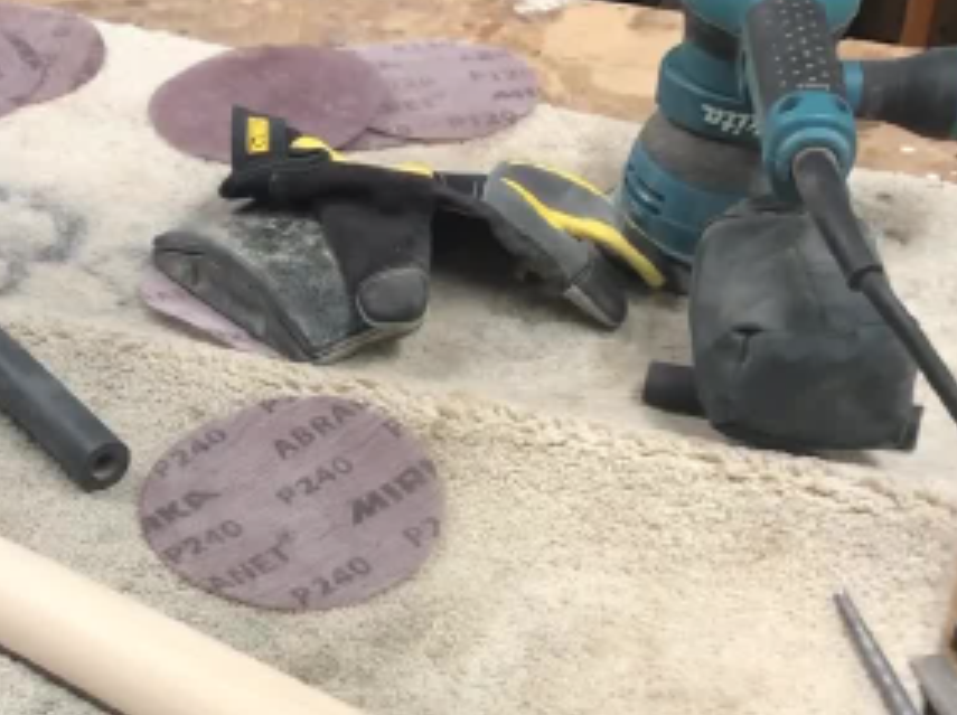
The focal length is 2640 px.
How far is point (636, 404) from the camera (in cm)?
119.5
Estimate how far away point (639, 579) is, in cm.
109.6
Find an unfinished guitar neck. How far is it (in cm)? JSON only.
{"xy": [149, 662], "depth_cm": 103.7}
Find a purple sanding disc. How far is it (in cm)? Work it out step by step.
Position in the image: (293, 505)
Opposite edges: (142, 511), (441, 498)
Span in pixels = sqrt((441 - 142)^2 + (511 - 498)^2) = 299 px
Actual span ≈ 12.9 cm
Distance from the camera = focal length * actual span / span in pixels = 2640 * 12.9 / 299 = 113.9 cm
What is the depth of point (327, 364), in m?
1.21
